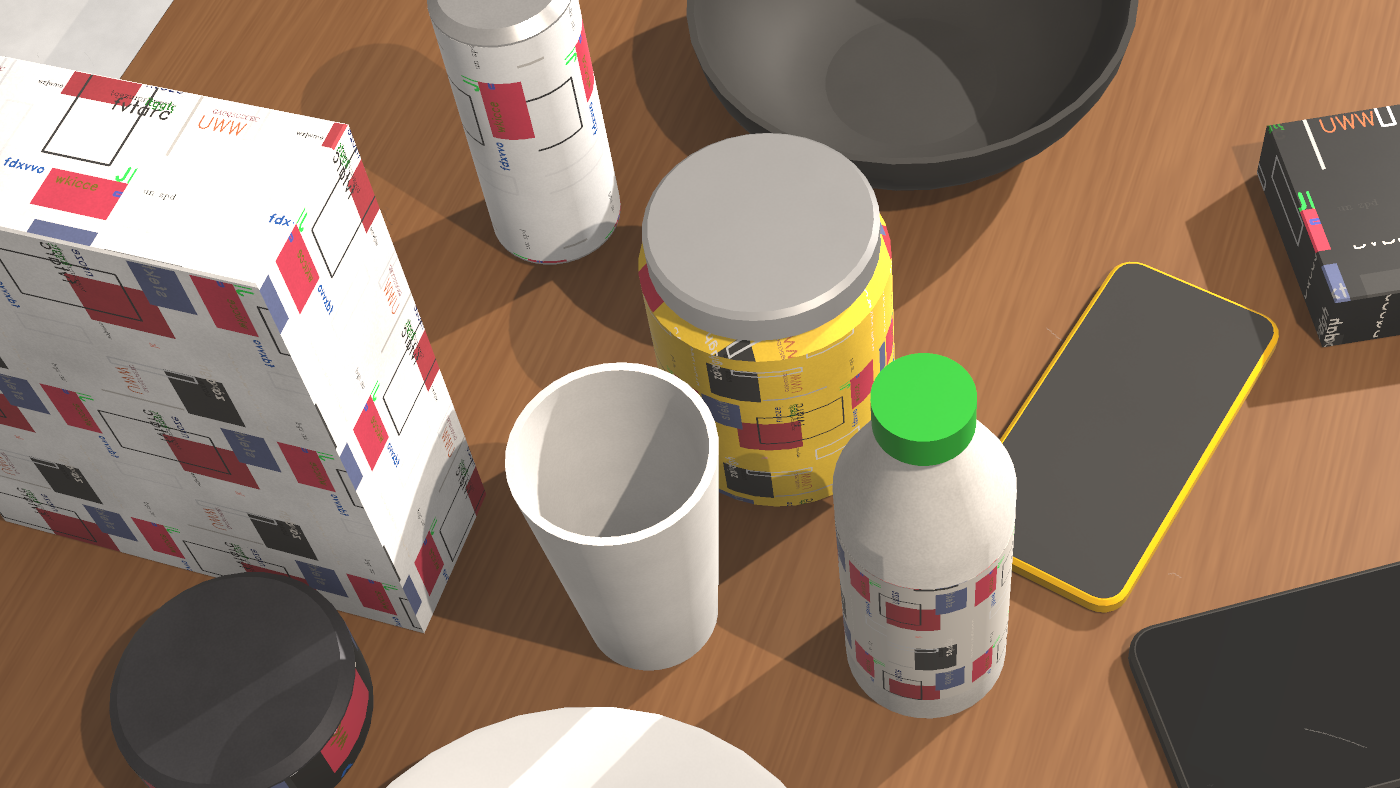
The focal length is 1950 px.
What's nearer the camera in this picture, the spot at (201, 620) or the box at pixel (218, 347)?

the box at pixel (218, 347)

For this image, determine the depth of the spot at (105, 767). No need to be exact.

69 cm

What depth does the camera see the bottle at pixel (925, 541) at? No need to be exact.

57 cm

What's the camera's distance to the can at pixel (242, 689)? No need to be exact.

66 cm

Ranking the spot at (1246, 253) and the spot at (684, 597) by distance from the camera, which comes out farther?

the spot at (1246, 253)

Find the depth of the jar at pixel (771, 305). No need to be exact.

62 cm

Give me the range from the camera to the spot at (800, 413). No need to be exact.

66 cm

